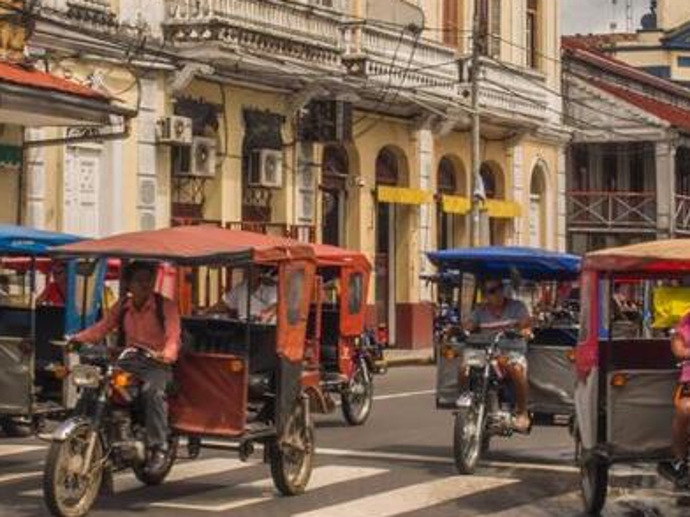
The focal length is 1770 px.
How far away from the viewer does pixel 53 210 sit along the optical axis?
28634mm

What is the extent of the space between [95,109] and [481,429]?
1237 centimetres

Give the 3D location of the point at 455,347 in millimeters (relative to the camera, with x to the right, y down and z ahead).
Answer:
(1033, 833, 16647)

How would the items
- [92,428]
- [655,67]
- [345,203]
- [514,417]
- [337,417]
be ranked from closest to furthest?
[92,428], [514,417], [337,417], [345,203], [655,67]

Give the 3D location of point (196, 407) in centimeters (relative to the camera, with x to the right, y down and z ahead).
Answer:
(-112, 112, 1345)

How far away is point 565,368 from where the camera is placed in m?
17.4

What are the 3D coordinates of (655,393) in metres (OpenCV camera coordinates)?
(2.27, 0.98, 12.91)

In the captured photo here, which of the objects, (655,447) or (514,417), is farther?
(514,417)

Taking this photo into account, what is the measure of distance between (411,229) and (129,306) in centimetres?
2675

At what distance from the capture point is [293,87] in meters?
33.9

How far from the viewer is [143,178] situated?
30.2 meters

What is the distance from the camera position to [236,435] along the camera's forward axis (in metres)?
13.3

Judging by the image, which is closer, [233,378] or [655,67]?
[233,378]

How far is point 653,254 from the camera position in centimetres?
1260

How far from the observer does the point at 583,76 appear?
2105 inches

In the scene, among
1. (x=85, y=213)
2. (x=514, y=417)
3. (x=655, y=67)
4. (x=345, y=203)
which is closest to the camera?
(x=514, y=417)

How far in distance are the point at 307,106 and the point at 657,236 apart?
20313 mm

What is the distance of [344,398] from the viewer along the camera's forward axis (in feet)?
68.4

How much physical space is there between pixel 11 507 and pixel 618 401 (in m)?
4.46

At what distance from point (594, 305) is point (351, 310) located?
807cm

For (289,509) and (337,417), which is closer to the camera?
(289,509)

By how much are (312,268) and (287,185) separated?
789 inches

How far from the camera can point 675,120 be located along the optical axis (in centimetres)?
5381
